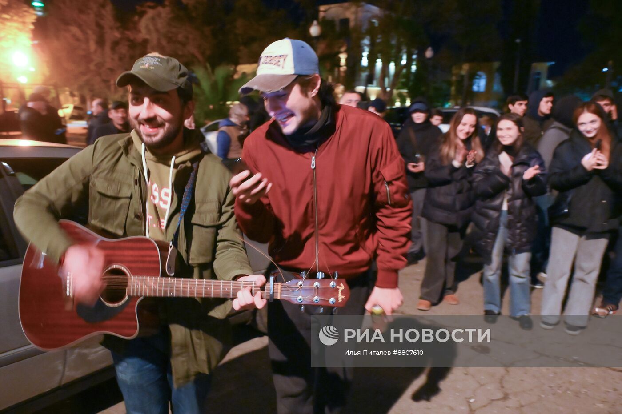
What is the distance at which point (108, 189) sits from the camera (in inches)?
79.5

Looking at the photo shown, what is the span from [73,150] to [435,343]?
328 centimetres

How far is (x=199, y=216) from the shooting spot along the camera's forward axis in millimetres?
2031

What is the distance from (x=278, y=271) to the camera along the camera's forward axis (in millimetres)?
2318

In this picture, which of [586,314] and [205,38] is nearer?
[586,314]

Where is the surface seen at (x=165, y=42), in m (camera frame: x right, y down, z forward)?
(-7.96, -8.97, 25.99)

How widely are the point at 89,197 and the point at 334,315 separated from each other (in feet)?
4.24

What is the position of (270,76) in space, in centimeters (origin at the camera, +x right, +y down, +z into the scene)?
(-18, -59, 213)

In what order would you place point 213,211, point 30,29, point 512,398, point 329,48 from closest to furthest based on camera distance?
point 213,211 < point 512,398 < point 30,29 < point 329,48

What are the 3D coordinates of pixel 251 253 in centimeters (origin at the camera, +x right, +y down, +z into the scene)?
(-47, 37, 377)

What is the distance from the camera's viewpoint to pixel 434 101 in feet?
145

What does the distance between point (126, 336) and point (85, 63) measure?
29923 millimetres

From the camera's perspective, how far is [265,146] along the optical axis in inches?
93.6

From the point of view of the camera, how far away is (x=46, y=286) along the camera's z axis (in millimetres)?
2138

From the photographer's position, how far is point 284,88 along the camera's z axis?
2.13 metres

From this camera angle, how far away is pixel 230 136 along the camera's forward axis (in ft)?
19.5

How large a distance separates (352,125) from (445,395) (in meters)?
2.23

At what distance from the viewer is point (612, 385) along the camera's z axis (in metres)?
3.56

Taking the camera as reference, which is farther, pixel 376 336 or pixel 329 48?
pixel 329 48

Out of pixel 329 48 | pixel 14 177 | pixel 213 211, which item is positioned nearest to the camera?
pixel 213 211

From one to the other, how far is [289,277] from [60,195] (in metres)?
1.09

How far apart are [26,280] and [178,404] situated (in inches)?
35.3

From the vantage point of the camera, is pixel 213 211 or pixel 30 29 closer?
pixel 213 211
